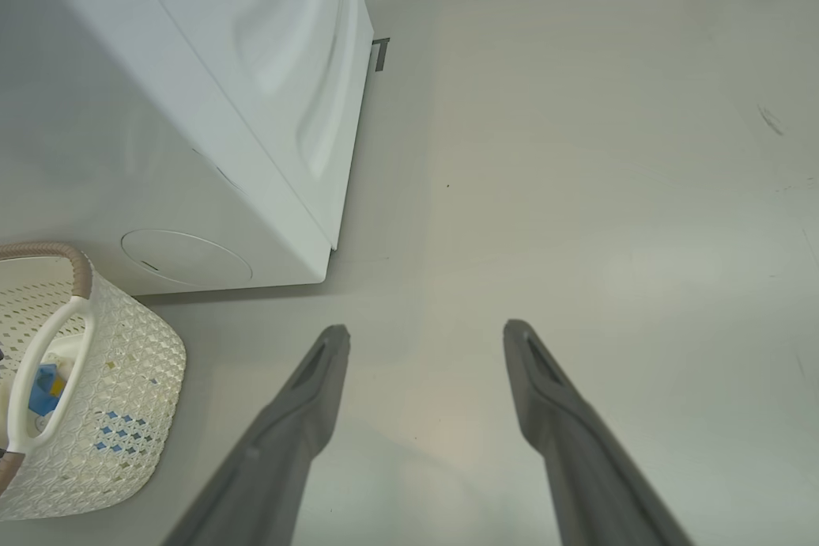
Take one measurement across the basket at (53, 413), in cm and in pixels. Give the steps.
Physical span: about 21.4 cm
Opposite edges: (53, 243), (53, 516)
Span in the image = 516 - 243 = 273 px
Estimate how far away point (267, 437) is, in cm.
6.9
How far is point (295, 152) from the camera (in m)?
0.331
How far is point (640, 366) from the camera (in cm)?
30.7
